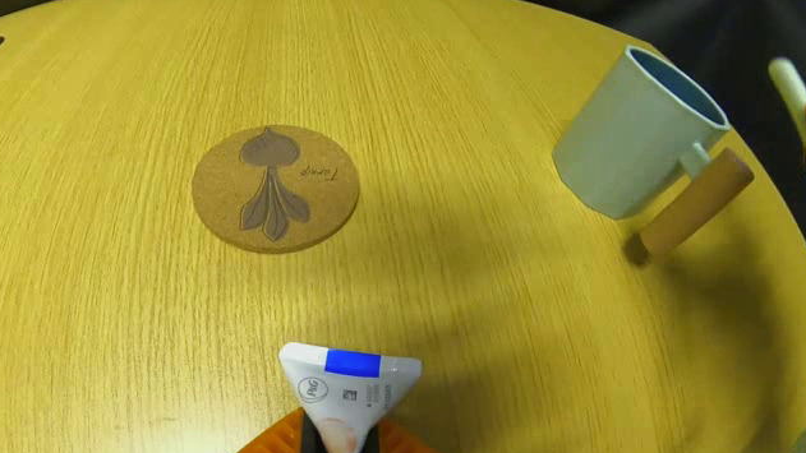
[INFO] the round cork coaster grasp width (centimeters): 8
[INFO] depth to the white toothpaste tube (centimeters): 12
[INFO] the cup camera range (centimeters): 16
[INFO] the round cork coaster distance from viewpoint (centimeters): 20
